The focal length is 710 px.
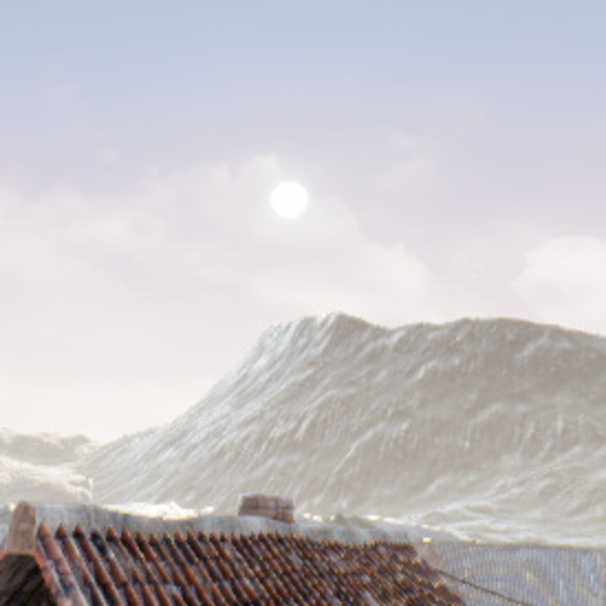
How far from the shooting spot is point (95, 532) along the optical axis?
5.69 m

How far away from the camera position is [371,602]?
351 inches

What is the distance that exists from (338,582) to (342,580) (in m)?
0.18

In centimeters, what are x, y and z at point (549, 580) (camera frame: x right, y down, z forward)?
(909, 1021, 3327)

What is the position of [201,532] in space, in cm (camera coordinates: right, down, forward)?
(-103, 199, 703)

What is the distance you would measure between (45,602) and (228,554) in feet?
5.88

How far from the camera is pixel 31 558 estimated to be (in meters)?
5.50

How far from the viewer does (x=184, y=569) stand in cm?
635

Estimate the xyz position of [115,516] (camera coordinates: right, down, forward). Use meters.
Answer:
(-1.58, 1.63, 5.99)

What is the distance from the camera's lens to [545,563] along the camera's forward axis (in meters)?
33.9

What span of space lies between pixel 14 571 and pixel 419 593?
6239 millimetres

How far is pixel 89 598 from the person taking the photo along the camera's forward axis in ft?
16.7

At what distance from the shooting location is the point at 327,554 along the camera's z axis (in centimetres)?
904

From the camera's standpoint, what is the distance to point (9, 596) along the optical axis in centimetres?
561

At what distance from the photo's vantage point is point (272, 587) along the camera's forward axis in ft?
23.8
